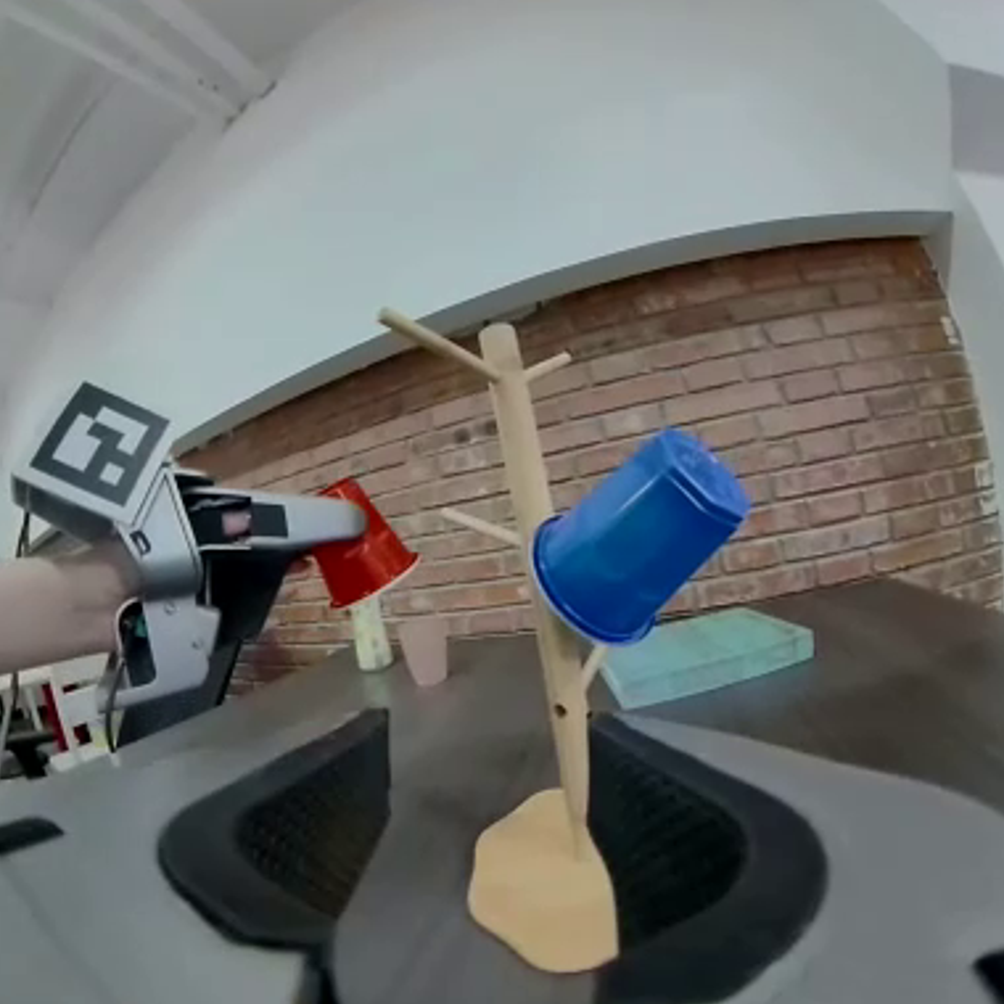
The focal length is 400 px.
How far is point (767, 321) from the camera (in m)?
0.637
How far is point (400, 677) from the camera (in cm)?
66.8
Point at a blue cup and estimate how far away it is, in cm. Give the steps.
Location: (609, 561)
Edge pixels: (593, 492), (685, 583)
Span in pixels = sqrt((685 - 593)**2 + (583 - 492)**2) = 129 px
Physical span ~ 5.3 cm
Distance from the camera = focal length * physical span / span in pixels = 400 * 5.3 / 129 = 16.4 cm
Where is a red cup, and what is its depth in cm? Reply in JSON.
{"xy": [365, 566], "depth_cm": 24.3}
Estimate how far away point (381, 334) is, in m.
0.790
